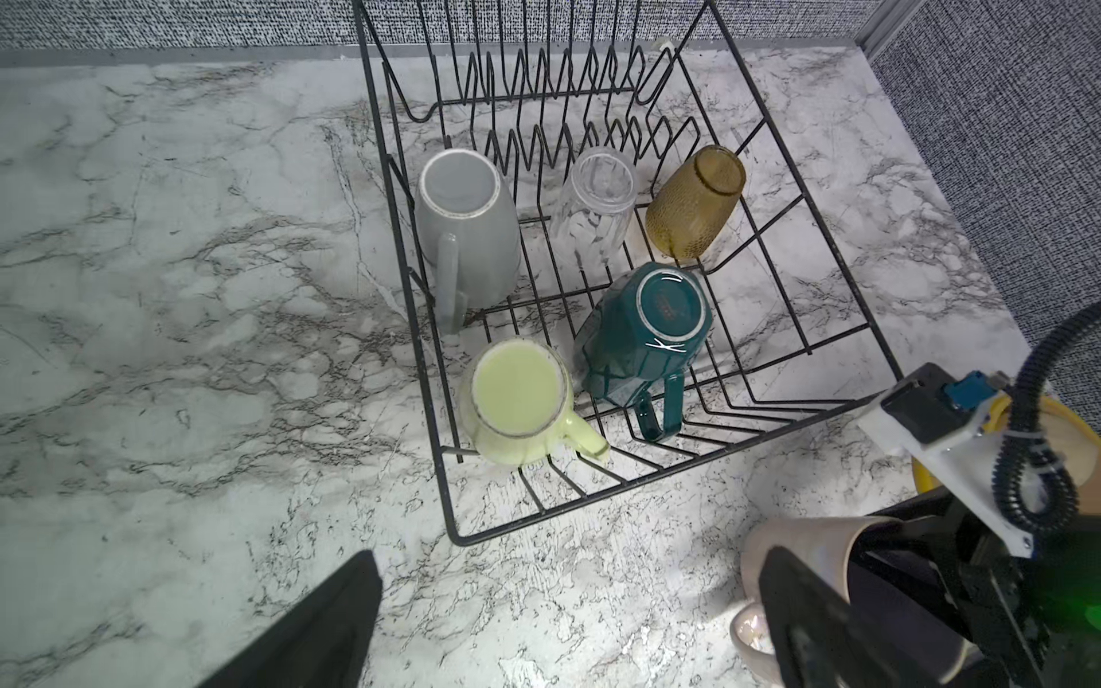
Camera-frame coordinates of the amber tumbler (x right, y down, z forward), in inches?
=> (4.4, -4.5, 13.4)
